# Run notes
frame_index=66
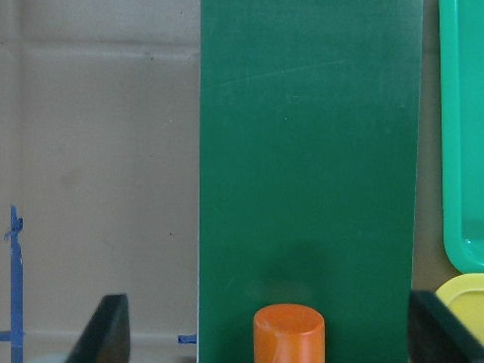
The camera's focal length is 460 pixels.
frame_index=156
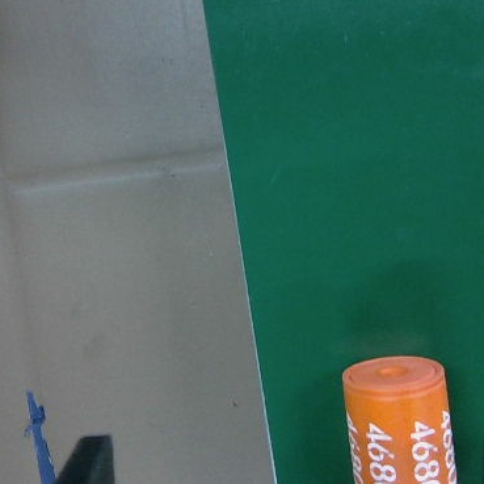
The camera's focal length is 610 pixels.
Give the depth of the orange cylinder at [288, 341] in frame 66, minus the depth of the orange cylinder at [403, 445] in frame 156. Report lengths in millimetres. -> 42 millimeters.
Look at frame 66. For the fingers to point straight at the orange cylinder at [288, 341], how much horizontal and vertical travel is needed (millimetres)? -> 21 millimeters right, 74 millimeters down.
